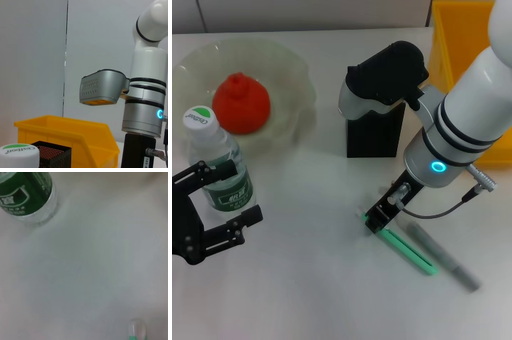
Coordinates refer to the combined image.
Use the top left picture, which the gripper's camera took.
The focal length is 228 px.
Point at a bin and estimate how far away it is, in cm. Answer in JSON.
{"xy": [69, 134], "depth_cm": 46.5}
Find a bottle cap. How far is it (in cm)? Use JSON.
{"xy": [17, 154], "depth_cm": 16.2}
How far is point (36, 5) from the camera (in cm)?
78.4
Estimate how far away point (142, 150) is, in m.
0.386
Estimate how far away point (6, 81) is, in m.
0.663
